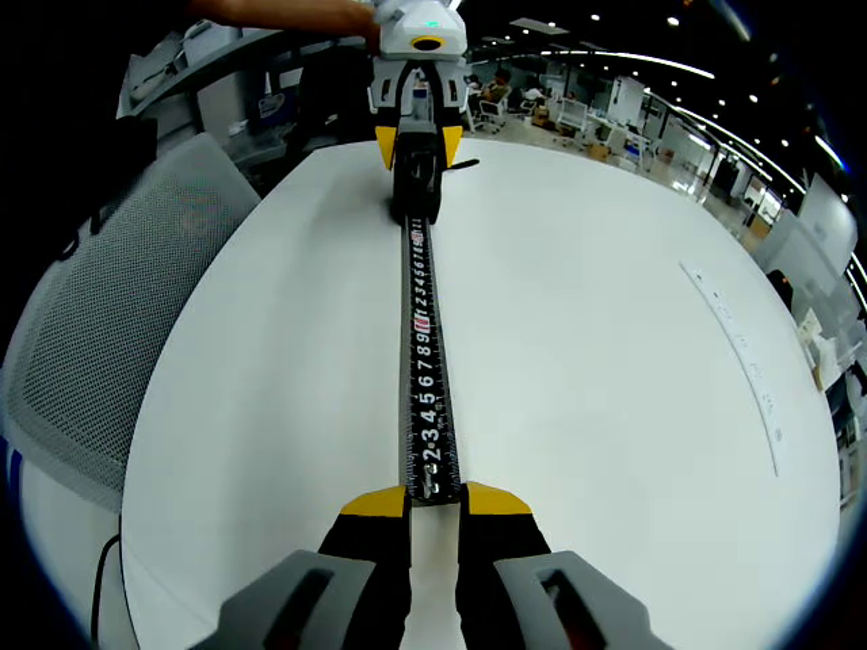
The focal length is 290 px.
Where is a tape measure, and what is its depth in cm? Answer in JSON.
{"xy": [431, 467], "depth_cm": 12.2}
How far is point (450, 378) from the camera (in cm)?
16.8
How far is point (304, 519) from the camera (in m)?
0.115
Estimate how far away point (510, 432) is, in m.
0.150
